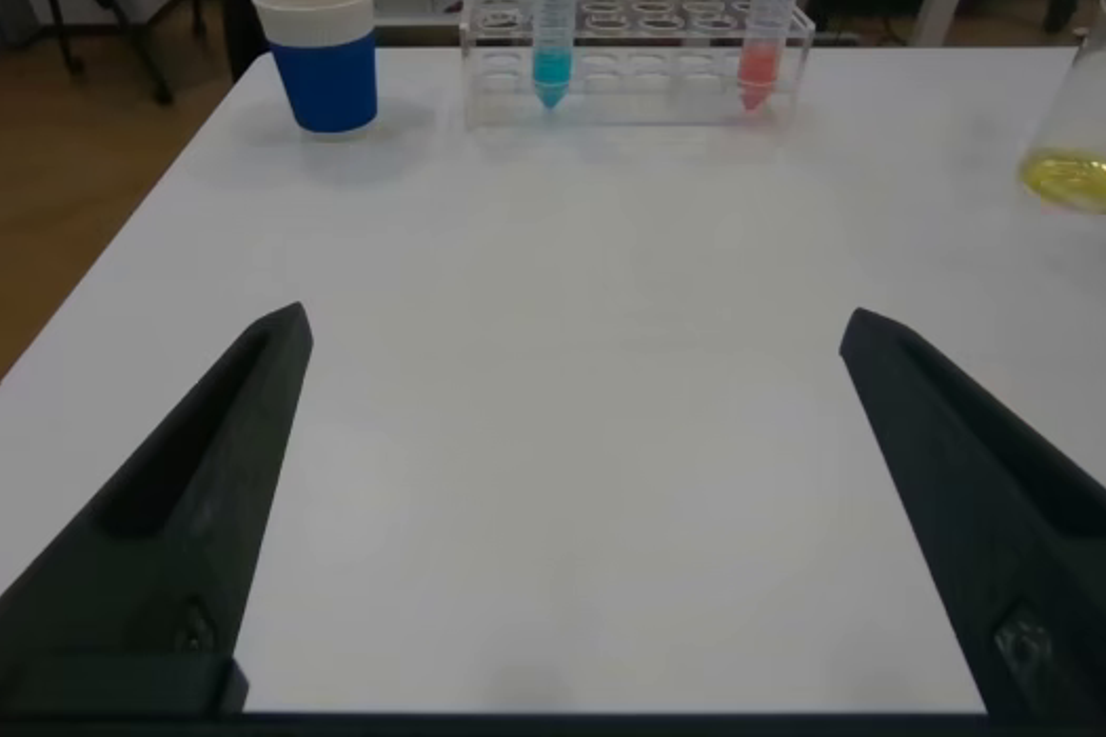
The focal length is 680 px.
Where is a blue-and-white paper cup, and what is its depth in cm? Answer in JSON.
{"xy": [317, 17], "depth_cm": 41.9}
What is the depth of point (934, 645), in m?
0.23
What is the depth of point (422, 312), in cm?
35.0
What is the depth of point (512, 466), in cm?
27.9
